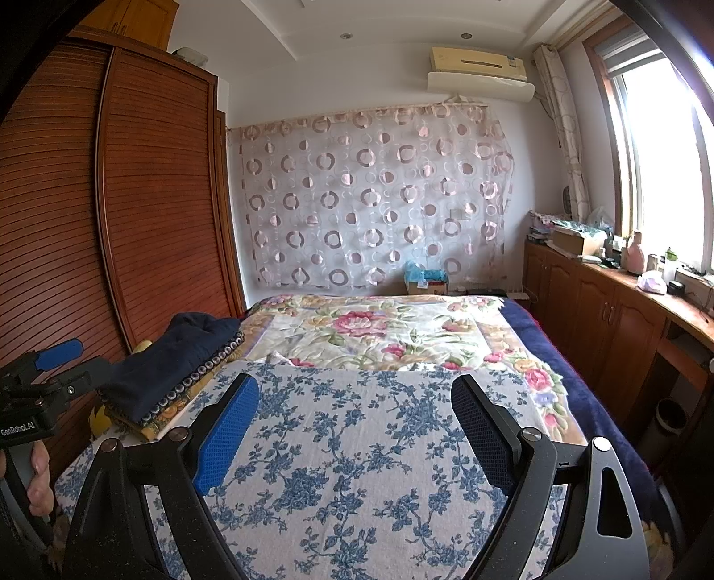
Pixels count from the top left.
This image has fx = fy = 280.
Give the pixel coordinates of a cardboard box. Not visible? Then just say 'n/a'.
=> (426, 279)
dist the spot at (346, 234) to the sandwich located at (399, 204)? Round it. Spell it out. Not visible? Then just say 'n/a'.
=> n/a
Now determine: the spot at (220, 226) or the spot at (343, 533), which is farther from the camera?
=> the spot at (220, 226)
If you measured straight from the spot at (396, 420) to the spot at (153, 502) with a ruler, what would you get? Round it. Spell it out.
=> thirty-two centimetres
